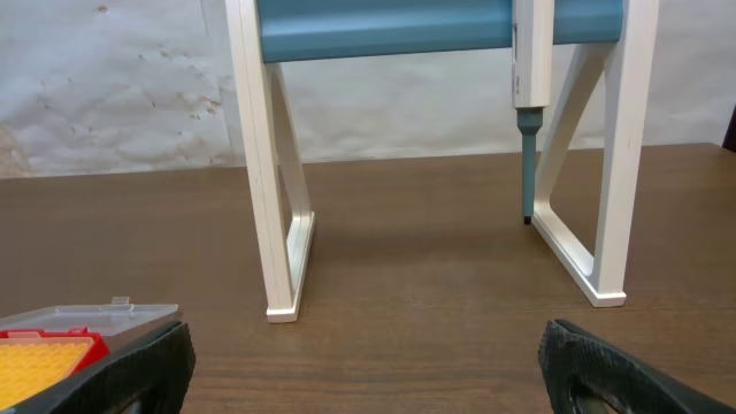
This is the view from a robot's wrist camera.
Sideways distance, fingertips to the white leg at (284, 265)? Answer: Maybe 0.071 m left.
How far forward along the approach axis does the white leg at (284, 265) sit relative to the gripper's fingertips? Answer: The white leg at (284, 265): 0.180 m.
